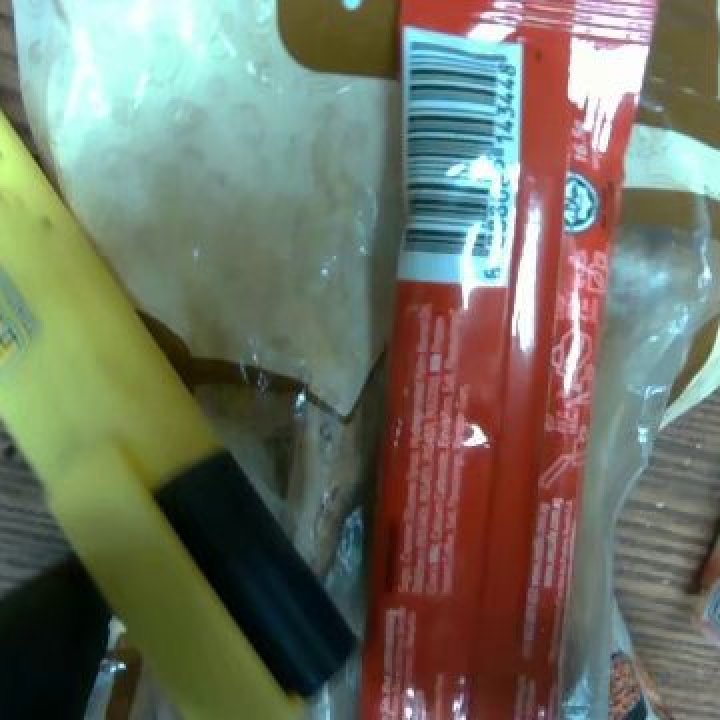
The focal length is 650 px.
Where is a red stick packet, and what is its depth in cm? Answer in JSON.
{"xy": [489, 361], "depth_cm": 8.5}
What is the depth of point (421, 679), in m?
0.090
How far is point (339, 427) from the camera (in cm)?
9.3
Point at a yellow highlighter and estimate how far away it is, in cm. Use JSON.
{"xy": [39, 343], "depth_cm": 8.7}
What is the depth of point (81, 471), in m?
0.084
